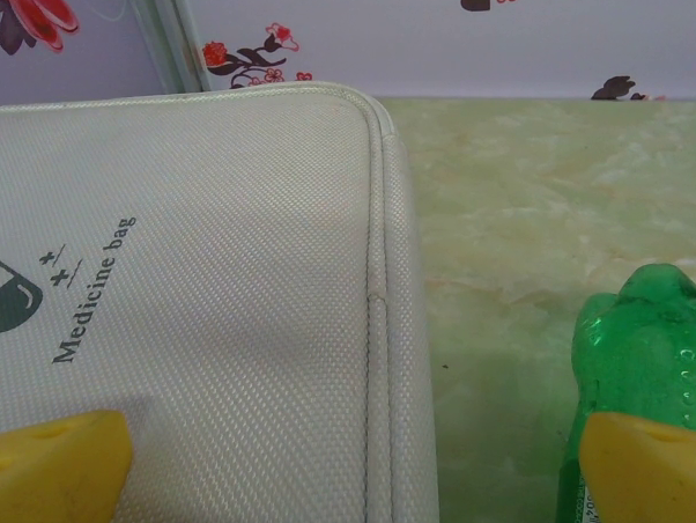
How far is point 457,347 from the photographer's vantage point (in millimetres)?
210

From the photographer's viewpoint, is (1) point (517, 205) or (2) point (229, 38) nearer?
(1) point (517, 205)

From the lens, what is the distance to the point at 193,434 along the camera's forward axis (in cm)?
9.5

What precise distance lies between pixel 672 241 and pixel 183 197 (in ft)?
0.826

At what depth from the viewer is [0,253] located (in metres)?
0.143

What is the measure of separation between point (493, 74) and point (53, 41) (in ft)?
1.157

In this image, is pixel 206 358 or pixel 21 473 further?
pixel 206 358

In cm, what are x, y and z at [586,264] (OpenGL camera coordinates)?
(12.7, -0.2, -24.0)

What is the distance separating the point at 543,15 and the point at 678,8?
0.097 meters

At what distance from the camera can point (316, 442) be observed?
0.303ft

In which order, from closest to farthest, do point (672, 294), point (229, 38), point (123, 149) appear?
point (672, 294), point (123, 149), point (229, 38)

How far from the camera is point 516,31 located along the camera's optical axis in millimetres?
381

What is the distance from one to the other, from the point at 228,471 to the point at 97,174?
0.131 m

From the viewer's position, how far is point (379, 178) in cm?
15.8

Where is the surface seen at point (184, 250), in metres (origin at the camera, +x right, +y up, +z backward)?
(-0.049, 0.003, -0.137)

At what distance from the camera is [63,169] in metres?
0.174

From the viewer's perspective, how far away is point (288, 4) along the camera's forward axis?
1.327 feet

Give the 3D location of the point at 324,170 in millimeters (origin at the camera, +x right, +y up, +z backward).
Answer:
(-8, 32, -162)

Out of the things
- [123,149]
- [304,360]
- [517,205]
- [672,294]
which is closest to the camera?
[304,360]

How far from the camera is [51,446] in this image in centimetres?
7.1

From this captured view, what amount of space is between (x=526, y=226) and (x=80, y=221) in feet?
0.741

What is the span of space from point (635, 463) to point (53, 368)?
12.6 cm

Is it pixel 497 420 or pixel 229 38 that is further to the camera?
pixel 229 38
